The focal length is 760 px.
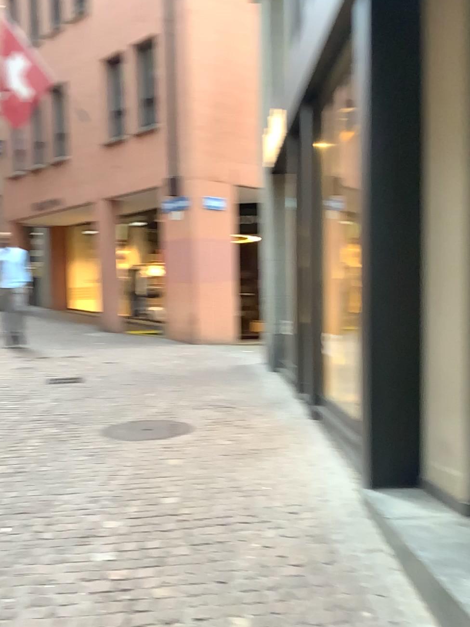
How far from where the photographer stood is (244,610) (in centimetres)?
276

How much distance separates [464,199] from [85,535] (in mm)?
2361

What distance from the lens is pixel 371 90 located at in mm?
4022

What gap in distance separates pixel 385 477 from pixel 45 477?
6.74 ft

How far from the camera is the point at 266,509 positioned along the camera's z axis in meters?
3.86

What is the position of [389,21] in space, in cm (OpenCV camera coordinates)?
(79, -148, 397)

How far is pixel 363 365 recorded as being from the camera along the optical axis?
13.2 feet

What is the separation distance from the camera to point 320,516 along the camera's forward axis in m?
3.73

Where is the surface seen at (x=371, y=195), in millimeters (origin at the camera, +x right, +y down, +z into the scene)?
(708, -612, 3983)

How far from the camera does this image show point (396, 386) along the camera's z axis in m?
3.94

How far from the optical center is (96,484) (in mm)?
4426

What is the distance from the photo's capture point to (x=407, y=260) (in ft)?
13.0

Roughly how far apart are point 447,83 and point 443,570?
2.19 metres

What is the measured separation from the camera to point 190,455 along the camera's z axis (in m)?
4.94

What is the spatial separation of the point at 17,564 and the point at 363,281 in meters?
2.18

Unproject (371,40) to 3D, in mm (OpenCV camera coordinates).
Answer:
(705, -1408, 4010)
